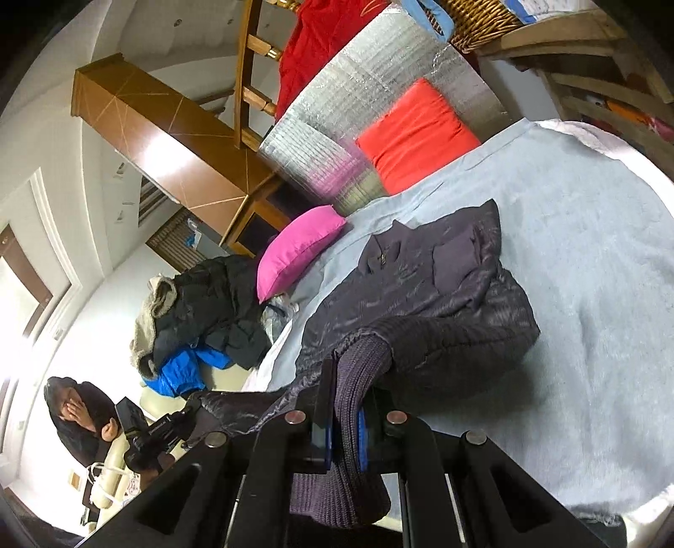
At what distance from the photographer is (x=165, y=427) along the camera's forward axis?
320 mm

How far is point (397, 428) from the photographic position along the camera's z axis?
7.4cm

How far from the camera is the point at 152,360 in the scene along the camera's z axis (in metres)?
0.80

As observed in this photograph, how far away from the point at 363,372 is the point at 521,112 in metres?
1.17

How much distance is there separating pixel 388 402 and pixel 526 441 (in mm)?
219

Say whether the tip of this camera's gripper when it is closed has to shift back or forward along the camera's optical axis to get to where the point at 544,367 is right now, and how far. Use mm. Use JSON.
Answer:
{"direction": "forward", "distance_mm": 82}

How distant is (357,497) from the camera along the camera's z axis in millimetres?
75

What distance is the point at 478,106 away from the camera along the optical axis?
2.255 ft

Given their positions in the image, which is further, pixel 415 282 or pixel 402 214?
pixel 402 214

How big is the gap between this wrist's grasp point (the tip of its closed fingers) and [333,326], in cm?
44.3

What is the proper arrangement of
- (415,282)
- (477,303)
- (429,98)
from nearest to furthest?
(477,303) < (415,282) < (429,98)

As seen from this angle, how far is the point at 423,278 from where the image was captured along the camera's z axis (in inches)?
16.68

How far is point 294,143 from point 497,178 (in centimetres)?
94.5

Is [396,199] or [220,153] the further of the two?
[220,153]

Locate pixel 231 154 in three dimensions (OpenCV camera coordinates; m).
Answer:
(-0.561, -0.721, 1.093)

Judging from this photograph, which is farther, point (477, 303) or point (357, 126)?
point (357, 126)

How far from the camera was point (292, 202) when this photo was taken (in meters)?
1.24

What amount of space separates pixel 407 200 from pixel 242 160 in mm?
894

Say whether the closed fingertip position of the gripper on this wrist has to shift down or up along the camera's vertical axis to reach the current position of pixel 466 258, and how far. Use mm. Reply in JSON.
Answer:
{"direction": "up", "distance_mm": 91}

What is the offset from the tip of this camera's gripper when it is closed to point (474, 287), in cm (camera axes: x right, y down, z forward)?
(16.9, -4.7, 17.1)

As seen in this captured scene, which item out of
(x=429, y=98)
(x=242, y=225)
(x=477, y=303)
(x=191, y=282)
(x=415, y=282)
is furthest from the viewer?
(x=242, y=225)

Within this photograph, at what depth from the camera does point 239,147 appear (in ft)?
3.71

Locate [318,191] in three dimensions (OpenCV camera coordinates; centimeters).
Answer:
(-11.5, -52.6, 122.8)

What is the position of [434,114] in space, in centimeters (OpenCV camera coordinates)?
(33.0, -64.1, 70.9)

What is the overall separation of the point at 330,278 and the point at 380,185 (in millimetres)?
581

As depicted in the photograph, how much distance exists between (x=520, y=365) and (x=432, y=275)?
0.21m

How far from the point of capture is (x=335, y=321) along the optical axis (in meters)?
0.58
